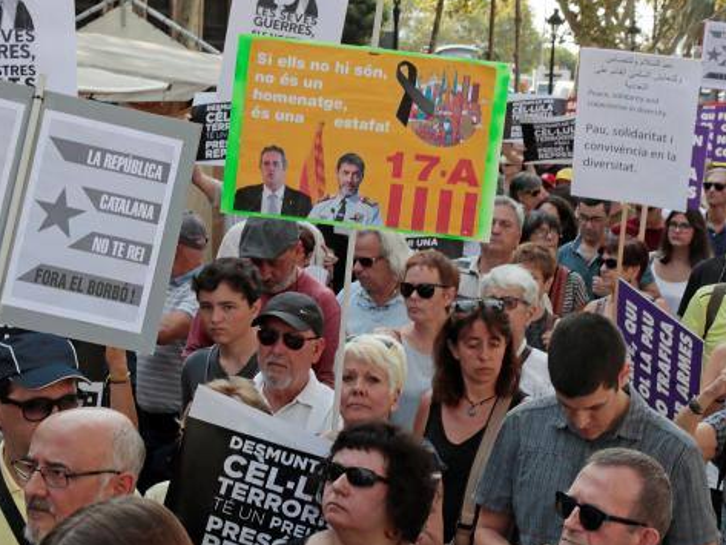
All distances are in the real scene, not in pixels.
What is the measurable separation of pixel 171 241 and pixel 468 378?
4.48 ft

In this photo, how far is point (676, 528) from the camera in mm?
5394

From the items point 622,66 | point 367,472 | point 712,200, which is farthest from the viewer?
point 712,200

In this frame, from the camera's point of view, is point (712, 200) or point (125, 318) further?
point (712, 200)

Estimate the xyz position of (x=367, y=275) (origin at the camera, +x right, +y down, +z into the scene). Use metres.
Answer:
(0.02, 0.01, 8.86)

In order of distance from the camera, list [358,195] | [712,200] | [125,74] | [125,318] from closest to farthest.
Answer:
[125,318] < [358,195] < [712,200] < [125,74]

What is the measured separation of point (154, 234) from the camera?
19.3 feet

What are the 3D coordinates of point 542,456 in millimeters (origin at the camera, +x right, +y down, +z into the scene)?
(557, 572, 5697)

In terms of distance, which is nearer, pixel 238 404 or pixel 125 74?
pixel 238 404

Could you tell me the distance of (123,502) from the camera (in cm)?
392

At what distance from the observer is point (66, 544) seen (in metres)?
3.76

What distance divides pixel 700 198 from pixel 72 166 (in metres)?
9.88

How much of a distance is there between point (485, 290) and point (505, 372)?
134 cm

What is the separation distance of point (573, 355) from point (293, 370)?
1.57 metres

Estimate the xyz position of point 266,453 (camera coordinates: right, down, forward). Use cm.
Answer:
(-30, 55, 563)

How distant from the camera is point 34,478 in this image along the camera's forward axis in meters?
4.79

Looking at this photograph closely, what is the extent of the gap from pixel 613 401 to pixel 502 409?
1.07 meters

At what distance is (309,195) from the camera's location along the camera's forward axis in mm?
7015

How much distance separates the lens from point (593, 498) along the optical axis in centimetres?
455

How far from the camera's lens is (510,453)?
19.1 ft

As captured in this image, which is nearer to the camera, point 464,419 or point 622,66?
point 464,419

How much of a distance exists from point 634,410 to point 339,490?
1.18 m

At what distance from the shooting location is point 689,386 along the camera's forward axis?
24.0ft
